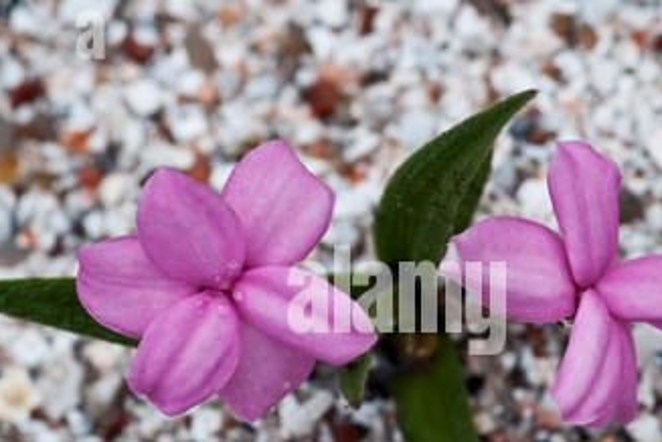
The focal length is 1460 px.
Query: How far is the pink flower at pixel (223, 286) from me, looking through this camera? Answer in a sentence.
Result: The pink flower at pixel (223, 286) lies at roughly 12.9 cm from the camera.
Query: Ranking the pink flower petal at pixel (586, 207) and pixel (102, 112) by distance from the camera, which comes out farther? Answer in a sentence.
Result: Comparing pixel (102, 112) and the pink flower petal at pixel (586, 207), the more distant object is pixel (102, 112).
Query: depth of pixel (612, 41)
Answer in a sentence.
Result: Seen from the camera, pixel (612, 41) lies at a depth of 18.6 cm.
